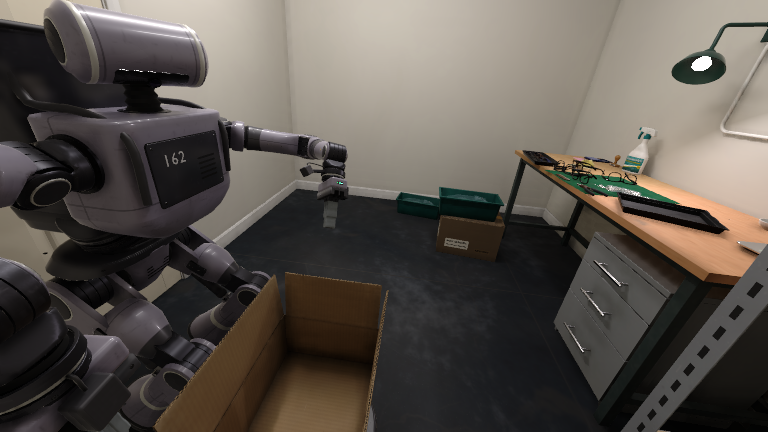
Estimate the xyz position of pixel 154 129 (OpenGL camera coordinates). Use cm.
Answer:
(-49.2, 18.6, -59.1)

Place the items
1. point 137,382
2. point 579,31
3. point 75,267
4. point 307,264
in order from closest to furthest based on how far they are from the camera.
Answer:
point 75,267 < point 137,382 < point 307,264 < point 579,31

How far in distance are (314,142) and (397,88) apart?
1912 millimetres

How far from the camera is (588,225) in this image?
2.192 meters

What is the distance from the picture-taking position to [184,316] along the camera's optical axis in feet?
4.534

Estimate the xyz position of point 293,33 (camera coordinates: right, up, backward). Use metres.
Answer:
(-0.816, 1.645, -2.484)

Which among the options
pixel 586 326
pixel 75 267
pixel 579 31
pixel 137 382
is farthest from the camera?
pixel 579 31

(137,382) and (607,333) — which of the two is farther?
(607,333)

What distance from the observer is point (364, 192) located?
3.031m

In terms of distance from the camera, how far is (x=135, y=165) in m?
0.553

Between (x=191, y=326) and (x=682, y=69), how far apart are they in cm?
248.9

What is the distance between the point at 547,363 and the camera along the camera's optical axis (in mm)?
1301

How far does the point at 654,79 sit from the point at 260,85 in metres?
2.726

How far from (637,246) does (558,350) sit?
617 millimetres

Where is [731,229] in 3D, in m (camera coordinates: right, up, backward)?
(1.260, -0.049, -0.999)

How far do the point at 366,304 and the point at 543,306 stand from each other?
145.4cm

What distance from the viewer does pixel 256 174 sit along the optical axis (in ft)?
7.470

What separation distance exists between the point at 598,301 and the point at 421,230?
4.583ft

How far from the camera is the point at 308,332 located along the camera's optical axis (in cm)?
70.7

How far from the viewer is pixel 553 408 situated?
111.3cm

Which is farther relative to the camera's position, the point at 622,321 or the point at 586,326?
the point at 586,326

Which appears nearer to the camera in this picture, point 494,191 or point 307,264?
point 307,264

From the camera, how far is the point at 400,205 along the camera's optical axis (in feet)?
8.764
